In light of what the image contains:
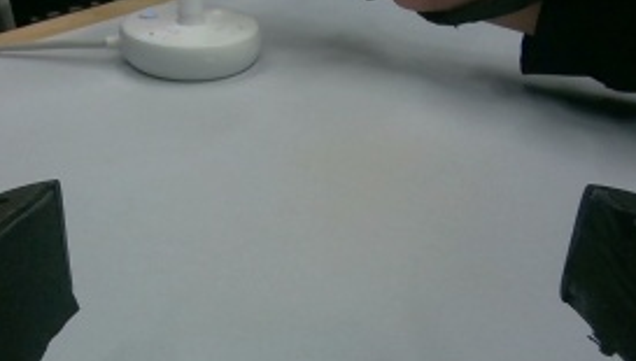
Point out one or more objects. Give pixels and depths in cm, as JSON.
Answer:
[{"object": "bare white tabletop", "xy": [334, 192], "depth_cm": 28.7}]

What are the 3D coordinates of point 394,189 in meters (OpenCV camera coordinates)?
(0.043, 0.005, 0.294)

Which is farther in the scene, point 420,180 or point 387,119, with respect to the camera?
point 387,119

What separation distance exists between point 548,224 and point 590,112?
16.3 cm

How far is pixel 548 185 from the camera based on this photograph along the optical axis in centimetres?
31.3

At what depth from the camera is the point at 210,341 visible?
197 millimetres

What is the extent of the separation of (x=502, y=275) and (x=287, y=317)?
10.4 cm

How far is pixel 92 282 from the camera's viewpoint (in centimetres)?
21.3

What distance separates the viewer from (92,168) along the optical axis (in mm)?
283

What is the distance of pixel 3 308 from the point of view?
0.222ft

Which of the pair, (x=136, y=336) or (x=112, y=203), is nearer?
(x=136, y=336)

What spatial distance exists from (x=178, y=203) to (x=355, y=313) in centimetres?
11.1

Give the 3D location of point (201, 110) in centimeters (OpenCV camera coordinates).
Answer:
(-8.3, -4.9, 35.2)

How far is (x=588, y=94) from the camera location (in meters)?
0.427

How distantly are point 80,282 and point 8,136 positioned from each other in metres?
0.150

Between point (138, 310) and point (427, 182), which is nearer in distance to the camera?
point (138, 310)

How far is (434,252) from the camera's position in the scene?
0.833 feet

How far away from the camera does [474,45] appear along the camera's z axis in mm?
504
